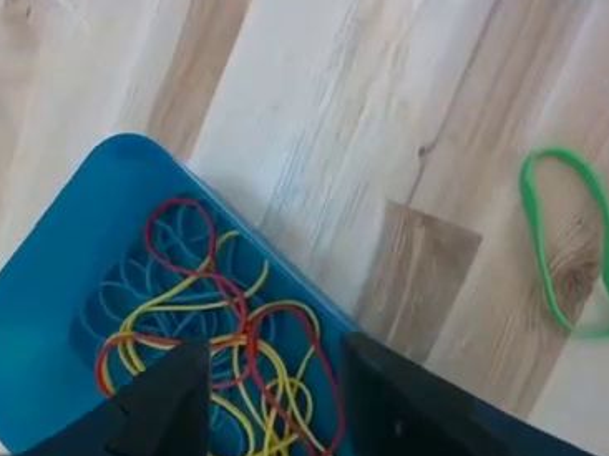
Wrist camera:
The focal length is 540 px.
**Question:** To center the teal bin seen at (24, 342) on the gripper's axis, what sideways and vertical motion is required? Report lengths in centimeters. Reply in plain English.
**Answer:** The sideways and vertical offset from the gripper's axis to the teal bin seen at (24, 342) is 10.3cm left and 6.1cm down.

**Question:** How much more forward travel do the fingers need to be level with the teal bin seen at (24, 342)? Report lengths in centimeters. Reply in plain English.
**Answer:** The gripper's remaining advance to be level with the teal bin is 12.0cm.

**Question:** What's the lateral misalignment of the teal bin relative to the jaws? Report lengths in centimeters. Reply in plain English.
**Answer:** Measured sideways from the fingers, the position of the teal bin is 10.3cm left.

